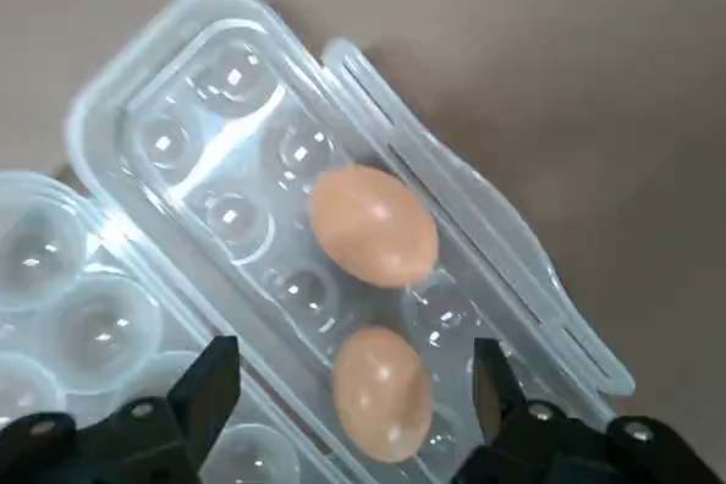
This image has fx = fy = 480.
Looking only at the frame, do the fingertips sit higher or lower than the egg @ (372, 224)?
Lower.

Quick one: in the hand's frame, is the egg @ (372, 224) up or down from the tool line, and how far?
1.4 in up.

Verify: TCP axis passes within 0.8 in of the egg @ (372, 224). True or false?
False.

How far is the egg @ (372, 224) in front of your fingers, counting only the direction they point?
1.3 in.

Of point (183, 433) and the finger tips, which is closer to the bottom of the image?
Point (183, 433).

